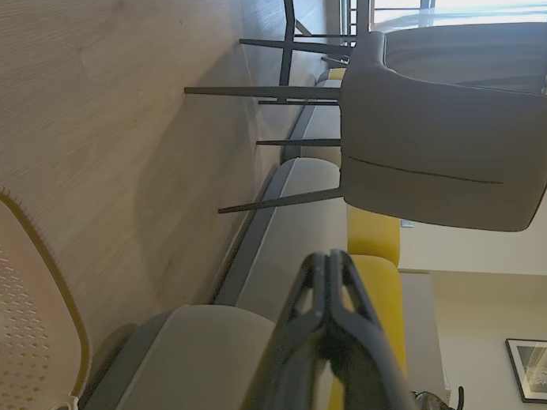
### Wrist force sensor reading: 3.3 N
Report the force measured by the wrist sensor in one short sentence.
The wrist force sensor reads 3.3 N.

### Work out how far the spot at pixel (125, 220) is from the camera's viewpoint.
33.6 inches

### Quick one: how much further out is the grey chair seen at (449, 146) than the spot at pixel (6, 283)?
16.7 inches

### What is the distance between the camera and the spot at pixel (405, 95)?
37.2 inches

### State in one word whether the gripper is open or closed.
Closed

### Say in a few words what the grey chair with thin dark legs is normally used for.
Sitting on

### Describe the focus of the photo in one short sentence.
The image is somewhat soft, and the nearby gripper is blurry.

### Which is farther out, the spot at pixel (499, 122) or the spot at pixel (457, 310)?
the spot at pixel (457, 310)

